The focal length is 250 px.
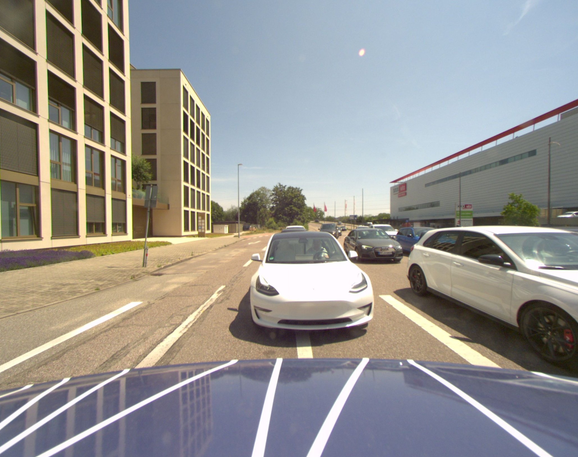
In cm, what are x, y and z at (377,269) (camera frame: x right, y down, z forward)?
(315, 151, 937)

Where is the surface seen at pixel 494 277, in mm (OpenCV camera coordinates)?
(2629, 638, 3387)

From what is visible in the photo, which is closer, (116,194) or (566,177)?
(116,194)

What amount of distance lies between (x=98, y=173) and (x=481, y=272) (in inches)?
950

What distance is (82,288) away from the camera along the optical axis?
760 centimetres

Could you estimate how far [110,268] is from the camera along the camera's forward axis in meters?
10.6

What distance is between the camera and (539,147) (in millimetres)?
70152

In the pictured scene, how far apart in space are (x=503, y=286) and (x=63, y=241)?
21.0m

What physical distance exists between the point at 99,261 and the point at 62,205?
22.0 ft

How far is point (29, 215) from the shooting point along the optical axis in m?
14.0

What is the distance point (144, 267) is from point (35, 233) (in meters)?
9.44

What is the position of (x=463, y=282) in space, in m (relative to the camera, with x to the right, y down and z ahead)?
(2.65, 0.83, 3.99)

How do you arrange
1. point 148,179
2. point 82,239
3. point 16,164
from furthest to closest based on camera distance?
point 148,179
point 82,239
point 16,164

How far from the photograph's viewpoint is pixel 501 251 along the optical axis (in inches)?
143

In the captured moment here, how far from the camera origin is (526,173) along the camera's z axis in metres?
73.9

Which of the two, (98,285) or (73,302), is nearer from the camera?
(73,302)

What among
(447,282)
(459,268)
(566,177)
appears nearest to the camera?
(459,268)

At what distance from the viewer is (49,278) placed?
8520 mm

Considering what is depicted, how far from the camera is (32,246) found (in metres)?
13.6

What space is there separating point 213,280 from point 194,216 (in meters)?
34.3

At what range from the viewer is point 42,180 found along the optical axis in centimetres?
1425

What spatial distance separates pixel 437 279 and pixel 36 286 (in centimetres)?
1076

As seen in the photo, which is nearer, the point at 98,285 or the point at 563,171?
the point at 98,285
